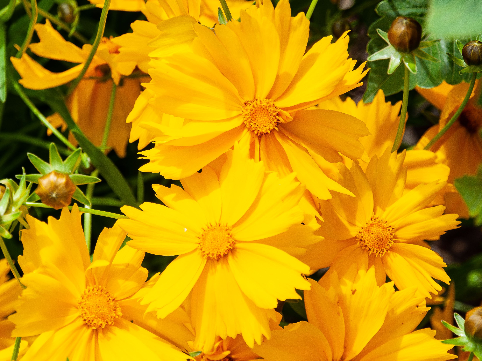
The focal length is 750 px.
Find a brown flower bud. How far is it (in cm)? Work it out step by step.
Pixel: (55, 189)
Endpoints: (37, 183), (73, 193)
Size in pixels = √((73 − 37)² + (193 − 183)²) = 37 px
Physical size ≈ 1.1 cm
Distance = focal length × physical size ÷ size in pixels = 750 × 1.1 ÷ 37 = 22.3 cm
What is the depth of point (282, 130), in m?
0.232
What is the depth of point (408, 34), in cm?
21.9
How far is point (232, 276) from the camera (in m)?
0.221
